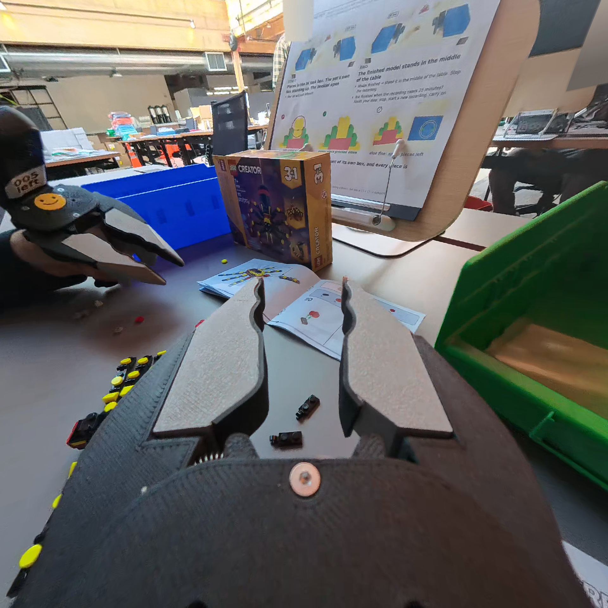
Can you tell how far the surface at (403, 382) is from the camera? No need to be exact. Write numbers in words. Three inches
How far away does the surface at (356, 509) sit from the point where this was shot? No need to be exact. Write numbers in words. Two inches
Find the distance between the surface at (431, 199) and the camera. No need to be exact. Write numbers in words. Eleven inches
